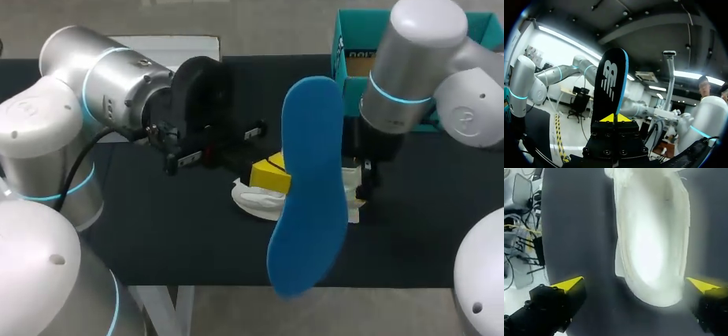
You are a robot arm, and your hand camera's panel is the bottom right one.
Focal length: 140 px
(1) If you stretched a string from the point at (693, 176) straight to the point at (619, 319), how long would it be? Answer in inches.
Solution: 11.8 inches.
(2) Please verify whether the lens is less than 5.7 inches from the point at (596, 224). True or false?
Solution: False.
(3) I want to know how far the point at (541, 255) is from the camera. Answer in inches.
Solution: 35.1 inches.
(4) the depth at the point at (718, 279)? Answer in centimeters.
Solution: 22.1 centimeters.
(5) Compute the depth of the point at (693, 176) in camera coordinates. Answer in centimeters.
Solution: 20.3 centimeters.
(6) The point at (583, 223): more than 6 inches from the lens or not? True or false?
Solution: True.
